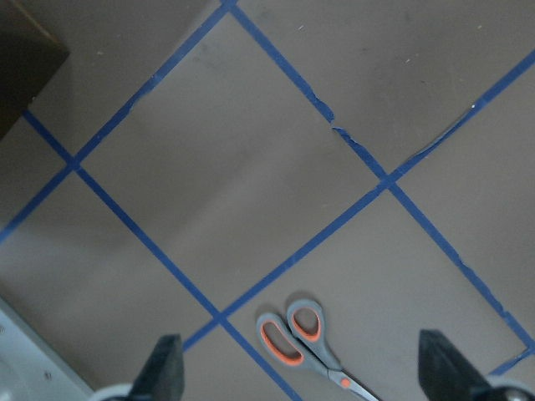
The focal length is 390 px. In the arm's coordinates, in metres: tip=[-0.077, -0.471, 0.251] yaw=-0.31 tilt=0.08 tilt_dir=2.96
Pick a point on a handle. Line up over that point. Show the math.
Handle: at (313, 338)
Going straight down, the gripper lands at: (301, 228)
Gap right in the picture ~ 0.011 m
Gap up in the picture ~ -0.123 m
Picture right, in the arm's axes = (cos(yaw), sin(yaw)) = (cos(-0.31), sin(-0.31)) = (0.952, -0.305)
Picture up, in the arm's axes = (-sin(yaw), cos(yaw)) = (0.305, 0.952)
Move = gap right * picture right + gap up * picture up = 0.011 * (0.952, -0.305) + (-0.123) * (0.305, 0.952) = (-0.027, -0.120) m
Target = tip + move = (-0.077, -0.471) + (-0.027, -0.120) = (-0.104, -0.591) m
Distance to move = sqrt((-0.027)**2 + (-0.120)**2) = 0.123 m
Lined up before moving (within 0.02 m)? 0.123 >= 0.02, so no
